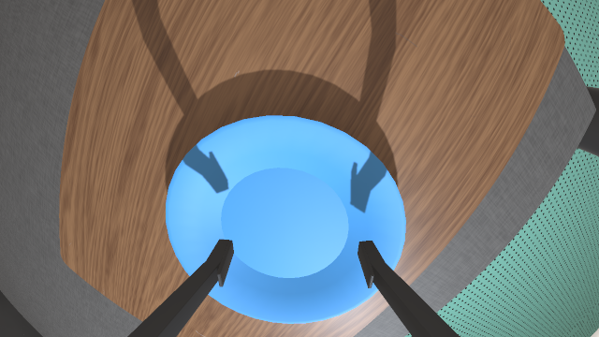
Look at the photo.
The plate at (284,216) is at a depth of 0.174 m.
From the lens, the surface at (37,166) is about 0.186 m away.
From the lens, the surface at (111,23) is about 0.141 m away.
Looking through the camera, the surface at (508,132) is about 0.149 m away.
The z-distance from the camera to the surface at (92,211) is 0.192 m.
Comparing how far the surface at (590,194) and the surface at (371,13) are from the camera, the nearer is the surface at (371,13).
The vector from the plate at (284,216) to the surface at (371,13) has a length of 0.138 m.
